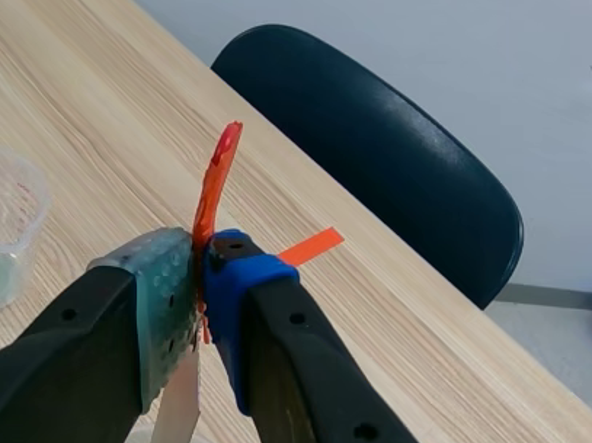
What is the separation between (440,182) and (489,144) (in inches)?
28.80

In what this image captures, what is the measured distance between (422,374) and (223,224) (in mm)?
220

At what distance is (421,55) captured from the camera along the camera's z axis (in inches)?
43.26

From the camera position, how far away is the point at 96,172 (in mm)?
515

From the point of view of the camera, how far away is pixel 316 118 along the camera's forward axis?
684 millimetres

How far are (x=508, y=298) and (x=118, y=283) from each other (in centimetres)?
184.2

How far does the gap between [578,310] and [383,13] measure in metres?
1.367

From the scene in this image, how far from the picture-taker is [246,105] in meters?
0.687

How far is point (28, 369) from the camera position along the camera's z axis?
0.070 meters

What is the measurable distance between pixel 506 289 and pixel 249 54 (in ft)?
4.368

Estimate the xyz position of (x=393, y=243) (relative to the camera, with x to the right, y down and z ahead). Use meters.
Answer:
(0.100, 0.023, 0.601)

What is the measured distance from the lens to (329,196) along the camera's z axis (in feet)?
2.025

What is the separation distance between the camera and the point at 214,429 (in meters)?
0.383

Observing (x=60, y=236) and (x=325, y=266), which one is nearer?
(x=60, y=236)

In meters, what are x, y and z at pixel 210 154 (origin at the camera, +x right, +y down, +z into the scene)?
(-0.090, -0.070, 0.593)

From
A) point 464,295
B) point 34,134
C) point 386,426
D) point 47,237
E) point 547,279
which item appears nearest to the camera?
point 386,426

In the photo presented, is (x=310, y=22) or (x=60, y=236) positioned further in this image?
(x=310, y=22)

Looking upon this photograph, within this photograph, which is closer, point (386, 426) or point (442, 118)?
point (386, 426)

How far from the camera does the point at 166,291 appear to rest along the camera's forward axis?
11.4 cm

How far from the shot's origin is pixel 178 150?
57.9cm

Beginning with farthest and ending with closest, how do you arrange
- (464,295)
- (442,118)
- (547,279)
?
(547,279) > (442,118) > (464,295)

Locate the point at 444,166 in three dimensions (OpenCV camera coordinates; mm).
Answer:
(161, -60, 637)

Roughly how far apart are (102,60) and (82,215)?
0.252 meters
